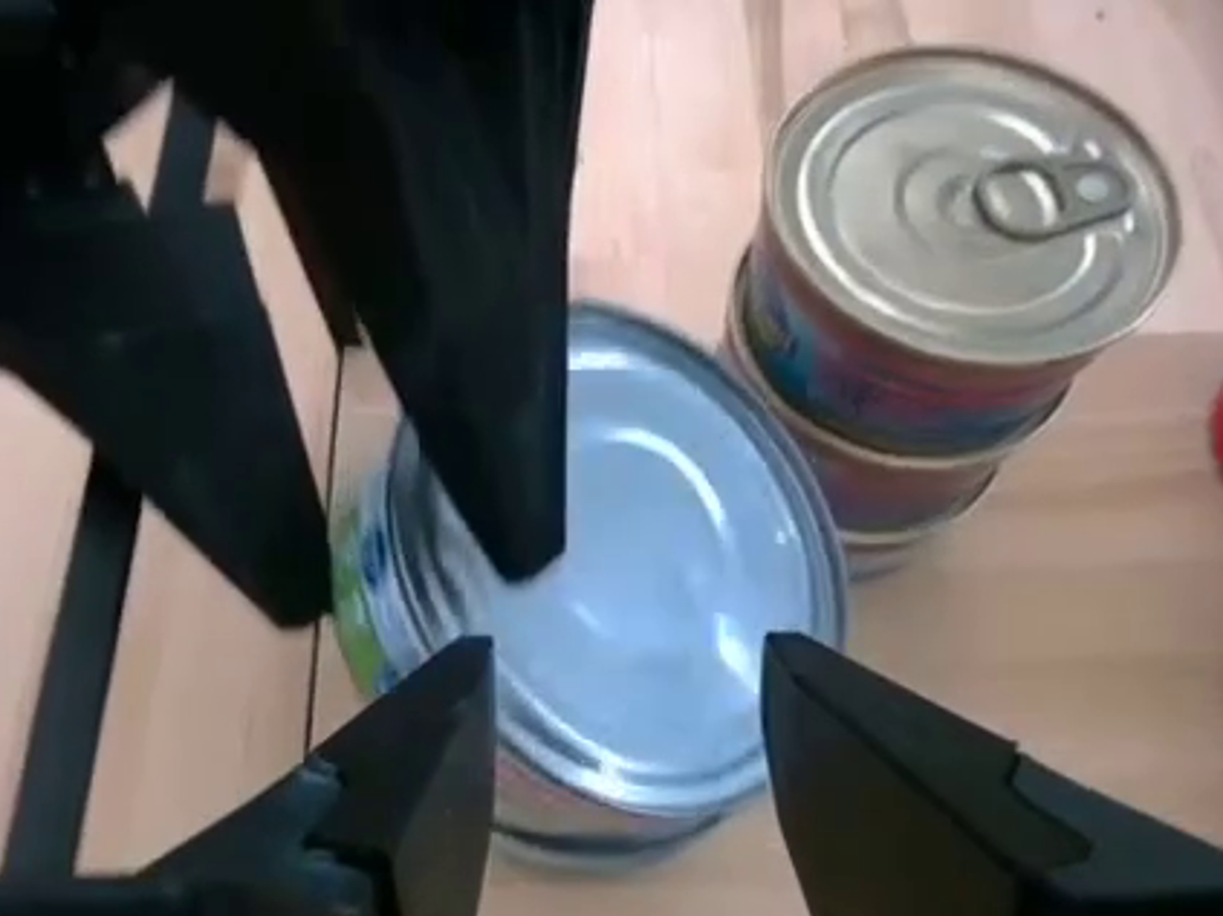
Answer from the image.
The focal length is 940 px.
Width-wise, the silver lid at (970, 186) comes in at 3.3 inches.
